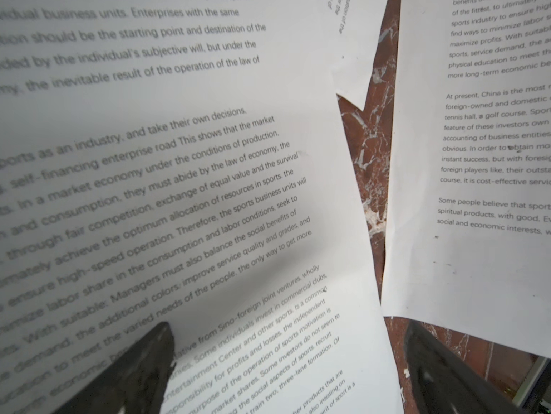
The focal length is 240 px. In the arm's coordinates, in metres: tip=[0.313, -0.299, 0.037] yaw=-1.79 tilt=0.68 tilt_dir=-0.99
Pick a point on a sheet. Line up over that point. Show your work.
Sheet: at (508, 234)
Where the gripper would land: (257, 309)
Gap right in the image: about 0.154 m
Gap up in the image: about 0.028 m
Image right, in the arm's axes = (cos(yaw), sin(yaw)) = (cos(-1.79), sin(-1.79)) = (-0.217, -0.976)
Image up, in the arm's axes = (-sin(yaw), cos(yaw)) = (0.976, -0.217)
Move = gap right * image right + gap up * image up = 0.154 * (-0.217, -0.976) + 0.028 * (0.976, -0.217) = (-0.006, -0.156) m
Goal = tip + move = (0.313, -0.299) + (-0.006, -0.156) = (0.307, -0.455) m
Distance to move = sqrt((-0.006)^2 + (-0.156)^2) = 0.156 m
Lined up before the move (within 0.02 m)? 0.156 >= 0.02, so no
